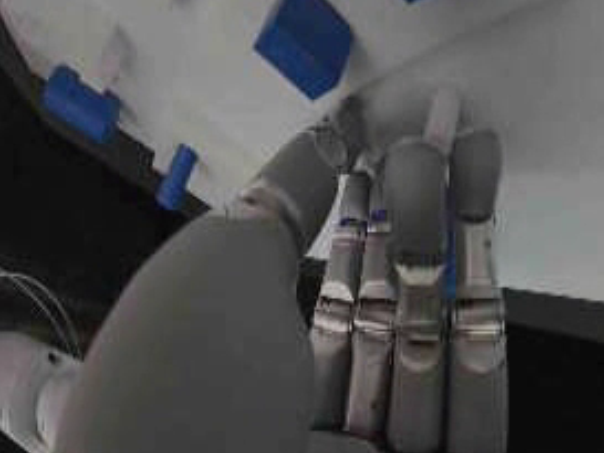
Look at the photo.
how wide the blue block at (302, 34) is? 20 millimeters.
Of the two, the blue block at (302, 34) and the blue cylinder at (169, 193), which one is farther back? The blue cylinder.
